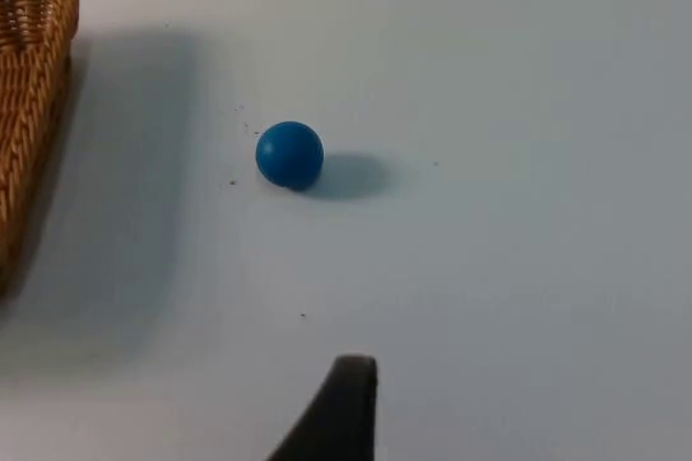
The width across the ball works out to 4 cm.
